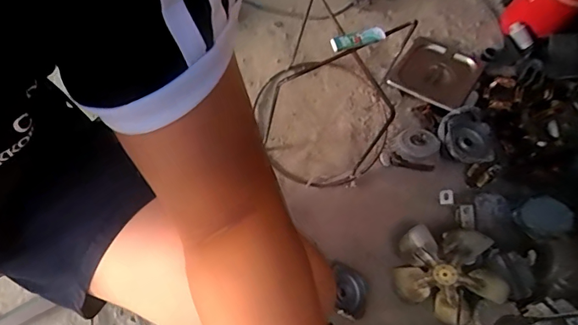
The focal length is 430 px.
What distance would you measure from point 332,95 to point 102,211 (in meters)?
0.703

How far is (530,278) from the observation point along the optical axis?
2.603ft

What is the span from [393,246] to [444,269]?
0.347ft

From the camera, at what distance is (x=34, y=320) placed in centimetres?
70.9

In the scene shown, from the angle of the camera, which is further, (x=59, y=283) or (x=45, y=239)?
(x=59, y=283)

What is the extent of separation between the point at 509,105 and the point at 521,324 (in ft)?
1.586

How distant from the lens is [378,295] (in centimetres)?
85.0

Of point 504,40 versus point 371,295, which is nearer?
point 371,295

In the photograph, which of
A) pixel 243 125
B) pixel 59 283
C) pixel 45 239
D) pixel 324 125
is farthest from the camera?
pixel 324 125

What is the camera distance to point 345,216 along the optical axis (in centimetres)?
91.9

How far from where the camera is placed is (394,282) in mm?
844

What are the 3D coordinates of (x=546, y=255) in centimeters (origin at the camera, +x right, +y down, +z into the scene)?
(42.9, 16.0, 79.9)

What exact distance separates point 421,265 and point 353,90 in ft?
1.294

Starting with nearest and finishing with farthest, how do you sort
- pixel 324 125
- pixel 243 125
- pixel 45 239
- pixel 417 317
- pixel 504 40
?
1. pixel 243 125
2. pixel 45 239
3. pixel 417 317
4. pixel 324 125
5. pixel 504 40

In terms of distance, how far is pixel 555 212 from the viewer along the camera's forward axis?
2.757 feet

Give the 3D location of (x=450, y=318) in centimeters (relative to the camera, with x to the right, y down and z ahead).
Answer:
(28.2, 27.8, 80.2)

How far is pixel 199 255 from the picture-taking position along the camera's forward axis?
0.269 meters

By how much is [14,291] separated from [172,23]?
77.5 centimetres

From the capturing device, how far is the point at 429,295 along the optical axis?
80.3 cm

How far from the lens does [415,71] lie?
108.6cm

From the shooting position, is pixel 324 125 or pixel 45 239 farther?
pixel 324 125

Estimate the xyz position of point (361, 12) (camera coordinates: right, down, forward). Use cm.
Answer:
(15.4, -33.4, 104.2)

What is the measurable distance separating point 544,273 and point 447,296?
160 mm
